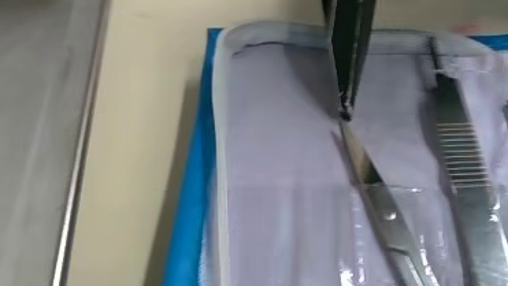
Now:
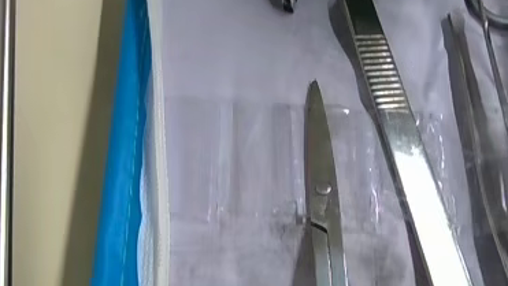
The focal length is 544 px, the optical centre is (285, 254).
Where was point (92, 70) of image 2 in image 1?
[161, 169]
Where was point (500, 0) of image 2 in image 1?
out of view
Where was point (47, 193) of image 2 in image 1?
[106, 278]
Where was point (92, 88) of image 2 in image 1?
[159, 183]
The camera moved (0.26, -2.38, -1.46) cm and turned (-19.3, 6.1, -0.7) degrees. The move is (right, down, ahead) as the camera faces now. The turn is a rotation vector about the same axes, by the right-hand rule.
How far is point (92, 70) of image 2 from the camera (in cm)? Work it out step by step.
In image 1: (161, 169)
Lens distortion: small
Corrected for the turn = (161, 169) rotated by (19.3, -6.1, 0.7) degrees = (81, -47)
Disparity in y = -47 - 70 = -117 px
Pixels from centre = -47 - 254 = -301 px
Depth = (focal length · move down - pixels from centre · move ahead) / disparity = (544 · (-2.38) - (-301) · (-1.46)) / (-117) = (-1294.72 - 439.46) / (-117) = -1734.18 / (-117) = 14.8 cm
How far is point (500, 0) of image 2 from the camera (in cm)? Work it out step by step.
In image 1: out of view, so can't triangulate
Depth ≈ 14.8 cm
